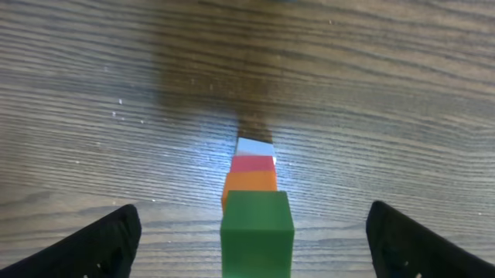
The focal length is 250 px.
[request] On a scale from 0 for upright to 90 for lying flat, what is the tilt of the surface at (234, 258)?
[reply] About 87°
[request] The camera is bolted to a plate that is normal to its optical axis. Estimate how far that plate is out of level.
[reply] About 17°
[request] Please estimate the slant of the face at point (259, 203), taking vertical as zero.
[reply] About 2°
